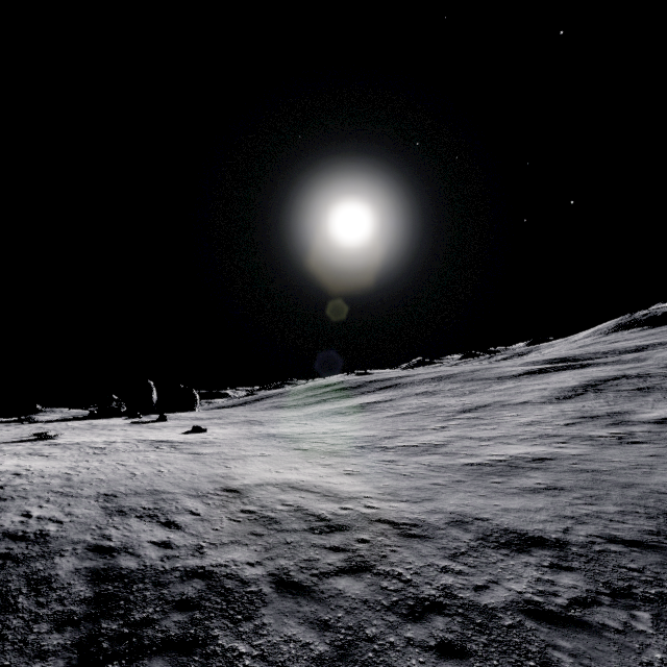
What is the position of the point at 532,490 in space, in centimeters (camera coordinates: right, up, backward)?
(772, -610, -1296)

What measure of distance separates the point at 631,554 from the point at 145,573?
12.7m

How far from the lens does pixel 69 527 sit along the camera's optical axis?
10.9 metres

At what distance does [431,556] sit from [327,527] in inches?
137

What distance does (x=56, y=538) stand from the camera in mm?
10312

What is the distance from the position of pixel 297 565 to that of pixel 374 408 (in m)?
39.5

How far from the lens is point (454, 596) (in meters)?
7.68

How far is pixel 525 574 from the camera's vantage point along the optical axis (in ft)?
27.2

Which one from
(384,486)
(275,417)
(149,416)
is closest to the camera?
(384,486)

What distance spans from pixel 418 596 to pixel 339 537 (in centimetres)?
335

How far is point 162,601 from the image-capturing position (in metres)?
7.93

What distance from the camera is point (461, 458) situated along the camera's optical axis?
17.9 m

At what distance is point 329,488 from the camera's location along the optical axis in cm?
1474

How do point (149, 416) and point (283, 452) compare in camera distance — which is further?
point (149, 416)

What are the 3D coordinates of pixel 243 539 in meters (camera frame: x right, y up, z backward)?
(-2.86, -6.54, -10.59)

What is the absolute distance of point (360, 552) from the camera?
969cm

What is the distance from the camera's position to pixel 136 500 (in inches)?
518

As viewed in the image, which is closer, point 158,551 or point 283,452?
point 158,551

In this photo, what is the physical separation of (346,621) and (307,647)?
97cm

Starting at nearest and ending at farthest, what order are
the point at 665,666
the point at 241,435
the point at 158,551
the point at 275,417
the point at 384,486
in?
the point at 665,666, the point at 158,551, the point at 384,486, the point at 241,435, the point at 275,417

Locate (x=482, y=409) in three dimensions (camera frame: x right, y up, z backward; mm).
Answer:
(14584, -7420, -32750)

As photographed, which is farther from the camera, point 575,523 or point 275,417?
point 275,417

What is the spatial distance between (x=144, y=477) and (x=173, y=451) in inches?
259
